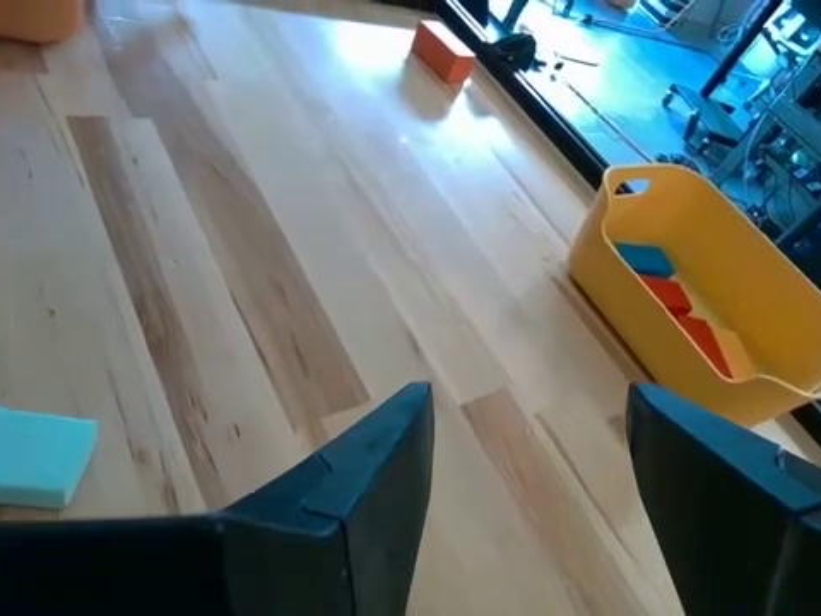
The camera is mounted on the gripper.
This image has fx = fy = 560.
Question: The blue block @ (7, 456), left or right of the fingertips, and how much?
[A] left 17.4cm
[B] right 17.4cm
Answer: A

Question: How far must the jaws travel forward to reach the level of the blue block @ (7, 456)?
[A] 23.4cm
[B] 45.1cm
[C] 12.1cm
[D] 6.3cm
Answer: D

